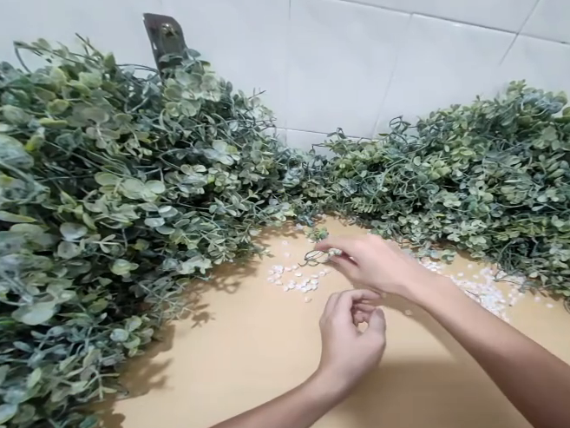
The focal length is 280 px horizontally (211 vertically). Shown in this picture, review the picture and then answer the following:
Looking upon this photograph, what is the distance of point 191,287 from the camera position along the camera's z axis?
1.236 ft

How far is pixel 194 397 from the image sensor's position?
10.24 inches

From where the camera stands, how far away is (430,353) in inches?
10.84

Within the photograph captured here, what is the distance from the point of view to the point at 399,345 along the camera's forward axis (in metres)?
0.290

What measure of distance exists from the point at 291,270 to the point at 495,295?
31.3 cm

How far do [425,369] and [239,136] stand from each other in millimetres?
440

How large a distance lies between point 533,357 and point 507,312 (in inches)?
7.82

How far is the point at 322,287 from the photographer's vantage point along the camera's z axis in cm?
37.0

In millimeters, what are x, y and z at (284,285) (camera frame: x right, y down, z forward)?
(0, 130, 373)

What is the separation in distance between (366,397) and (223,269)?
271mm

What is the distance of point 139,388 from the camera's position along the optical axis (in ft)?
0.892

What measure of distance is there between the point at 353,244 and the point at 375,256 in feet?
0.097

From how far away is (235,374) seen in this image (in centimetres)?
27.8

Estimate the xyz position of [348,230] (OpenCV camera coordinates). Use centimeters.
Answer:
(11.4, 4.0, 48.9)

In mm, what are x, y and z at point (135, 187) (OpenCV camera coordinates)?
(-122, -26, 273)

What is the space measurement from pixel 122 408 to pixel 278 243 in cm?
29.3

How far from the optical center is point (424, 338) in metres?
0.296

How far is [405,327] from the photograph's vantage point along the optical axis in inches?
12.25
